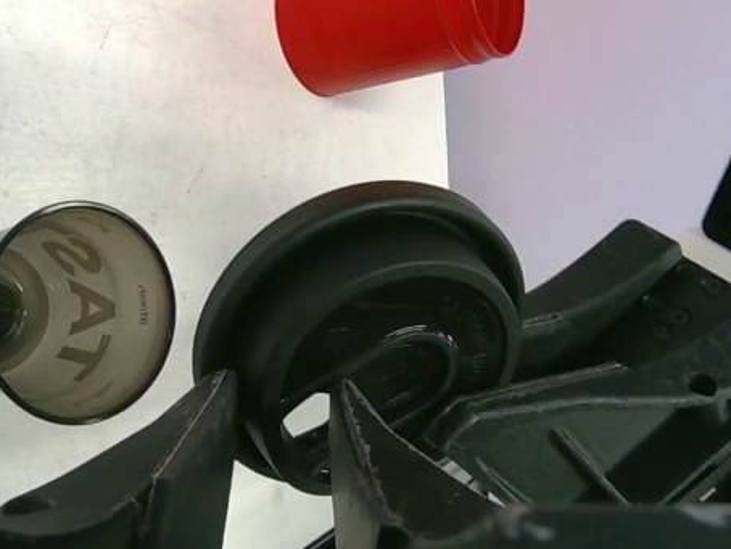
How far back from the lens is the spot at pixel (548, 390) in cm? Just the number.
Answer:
17.3
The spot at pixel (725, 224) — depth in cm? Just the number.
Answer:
24.5
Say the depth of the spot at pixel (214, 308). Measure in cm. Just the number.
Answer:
13.4
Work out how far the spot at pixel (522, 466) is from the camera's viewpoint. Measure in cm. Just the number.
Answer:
17.7
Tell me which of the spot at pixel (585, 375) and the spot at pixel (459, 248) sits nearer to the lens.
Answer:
spot at pixel (459, 248)
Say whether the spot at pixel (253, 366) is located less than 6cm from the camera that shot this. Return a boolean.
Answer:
false
